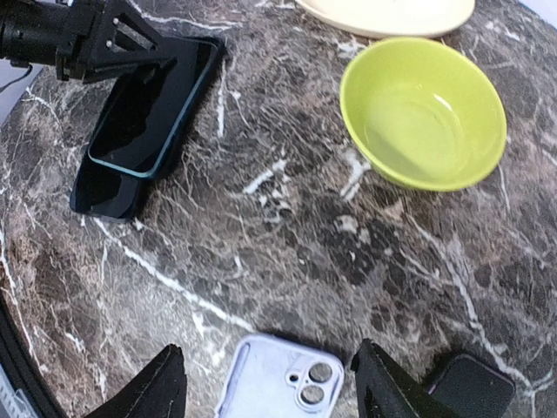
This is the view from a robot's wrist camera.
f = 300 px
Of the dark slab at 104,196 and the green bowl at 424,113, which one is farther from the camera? The dark slab.
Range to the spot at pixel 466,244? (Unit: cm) 18.3cm.
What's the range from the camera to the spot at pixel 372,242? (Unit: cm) 19.8cm.
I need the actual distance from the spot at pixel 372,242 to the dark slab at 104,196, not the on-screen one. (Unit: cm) 21.6cm.
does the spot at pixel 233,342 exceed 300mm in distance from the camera No.
